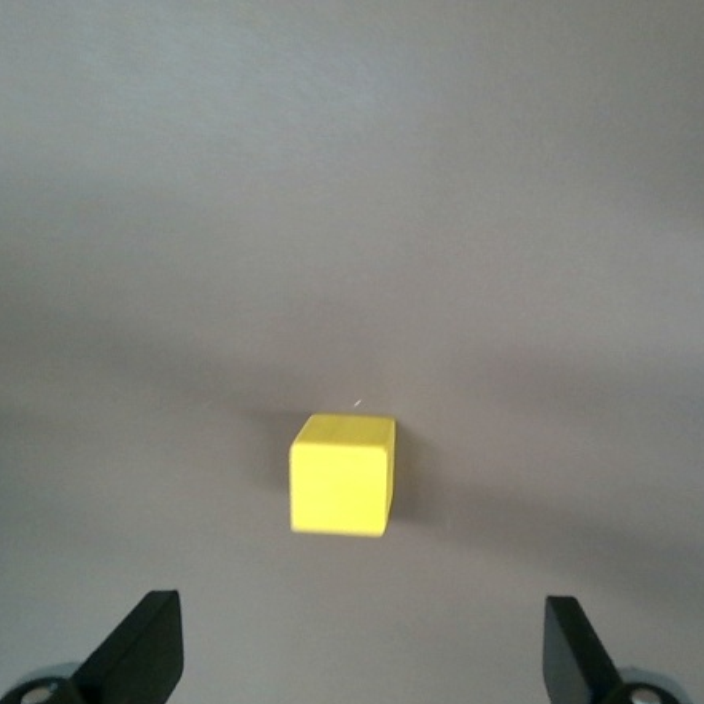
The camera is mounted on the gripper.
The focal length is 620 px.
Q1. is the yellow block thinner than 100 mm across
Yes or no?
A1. yes

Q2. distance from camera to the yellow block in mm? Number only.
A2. 310

